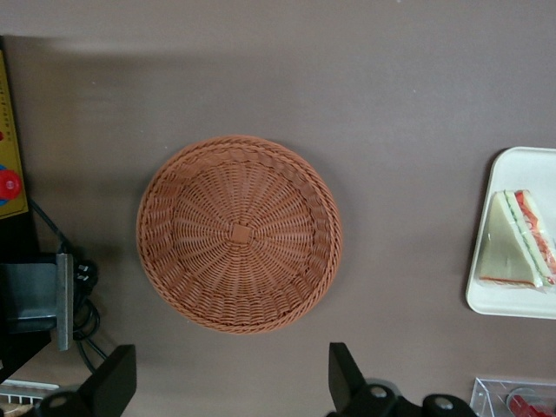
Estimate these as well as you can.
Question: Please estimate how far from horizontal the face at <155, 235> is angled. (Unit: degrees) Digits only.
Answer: 56

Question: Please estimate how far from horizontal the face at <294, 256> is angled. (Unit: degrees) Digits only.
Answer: 5

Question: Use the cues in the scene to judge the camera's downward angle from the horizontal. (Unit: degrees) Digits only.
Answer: 78

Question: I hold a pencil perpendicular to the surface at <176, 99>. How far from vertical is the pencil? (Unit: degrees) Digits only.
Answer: 0

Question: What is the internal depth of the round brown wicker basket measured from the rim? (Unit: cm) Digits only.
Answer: 5

